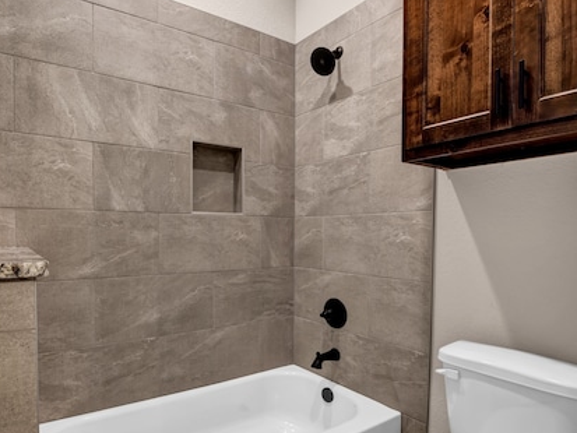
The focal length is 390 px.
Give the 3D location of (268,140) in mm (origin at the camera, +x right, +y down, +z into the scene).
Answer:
(-128, -443, 2280)

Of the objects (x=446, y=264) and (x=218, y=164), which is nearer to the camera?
(x=446, y=264)

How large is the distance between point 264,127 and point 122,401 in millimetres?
1630

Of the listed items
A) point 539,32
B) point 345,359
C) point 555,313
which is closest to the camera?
point 539,32

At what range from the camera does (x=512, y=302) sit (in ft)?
5.15

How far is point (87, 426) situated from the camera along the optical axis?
156cm

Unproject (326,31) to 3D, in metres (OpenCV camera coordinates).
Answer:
(0.19, -1.03, 2.24)

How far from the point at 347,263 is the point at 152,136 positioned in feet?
3.90

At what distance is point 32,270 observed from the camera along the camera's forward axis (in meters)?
0.86

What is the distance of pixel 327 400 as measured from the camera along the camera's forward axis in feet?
6.80

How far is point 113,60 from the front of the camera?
1.71 meters

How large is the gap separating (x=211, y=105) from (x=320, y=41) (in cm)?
74

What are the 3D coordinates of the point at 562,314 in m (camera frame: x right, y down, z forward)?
(0.91, 0.34, 1.46)

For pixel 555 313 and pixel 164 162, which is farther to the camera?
pixel 164 162

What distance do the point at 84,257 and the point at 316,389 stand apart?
1430 millimetres

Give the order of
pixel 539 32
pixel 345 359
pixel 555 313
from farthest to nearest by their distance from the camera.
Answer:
pixel 345 359 → pixel 555 313 → pixel 539 32

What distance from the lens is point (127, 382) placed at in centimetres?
173

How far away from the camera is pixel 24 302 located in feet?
2.79

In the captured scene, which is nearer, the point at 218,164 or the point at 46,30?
the point at 46,30

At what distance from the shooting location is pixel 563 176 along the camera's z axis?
146 cm

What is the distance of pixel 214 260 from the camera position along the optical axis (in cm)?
204

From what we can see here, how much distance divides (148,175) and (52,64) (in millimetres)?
620

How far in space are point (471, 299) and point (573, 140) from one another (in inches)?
27.6
